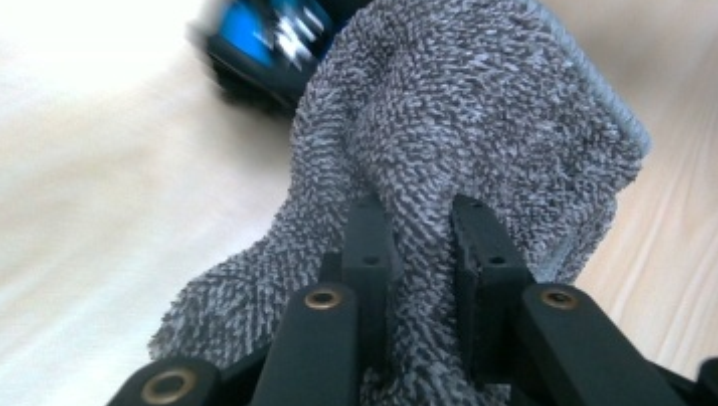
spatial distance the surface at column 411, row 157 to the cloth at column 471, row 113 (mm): 18
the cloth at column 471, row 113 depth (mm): 97
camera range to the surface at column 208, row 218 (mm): 155
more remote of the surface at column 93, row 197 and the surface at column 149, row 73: surface at column 149, row 73
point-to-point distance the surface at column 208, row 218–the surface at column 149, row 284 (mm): 28
